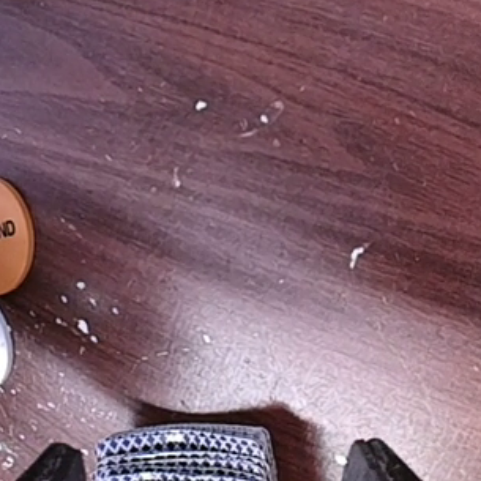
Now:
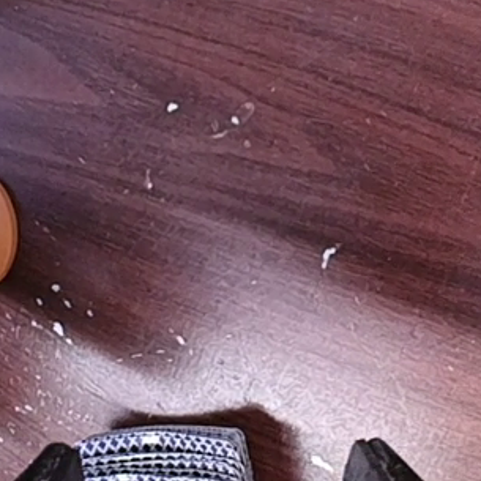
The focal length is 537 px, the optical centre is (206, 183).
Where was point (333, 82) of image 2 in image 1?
[363, 82]
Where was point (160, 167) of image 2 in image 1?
[188, 166]
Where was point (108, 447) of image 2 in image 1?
[132, 445]
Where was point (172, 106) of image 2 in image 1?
[201, 104]
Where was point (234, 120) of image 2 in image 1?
[263, 119]
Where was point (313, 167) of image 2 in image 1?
[342, 167]
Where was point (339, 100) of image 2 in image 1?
[369, 99]
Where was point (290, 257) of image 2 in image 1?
[319, 257]
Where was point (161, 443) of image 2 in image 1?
[185, 442]
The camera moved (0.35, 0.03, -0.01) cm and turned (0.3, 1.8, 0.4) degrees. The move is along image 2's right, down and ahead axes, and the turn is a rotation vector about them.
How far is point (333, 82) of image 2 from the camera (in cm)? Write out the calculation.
In image 1: (363, 82)
Lens distortion: too large to triangulate
Depth by eye ≈ 15.1 cm
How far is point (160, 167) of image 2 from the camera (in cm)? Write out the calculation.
In image 1: (188, 166)
Lens distortion: small
Corrected for the turn = (188, 166) rotated by (-0.3, -1.8, -0.4) degrees = (171, 169)
Shift in x = 171 − 160 = 11 px
Pixels from centre = 171 − 206 = -35 px
Depth = (focal length × move right − pixels from centre × move ahead) / shift = (537 × 0.35 − (-35) × (-0.01)) / 11 = (187.95 − 0.35) / 11 = 187.6 / 11 = 17.1 cm
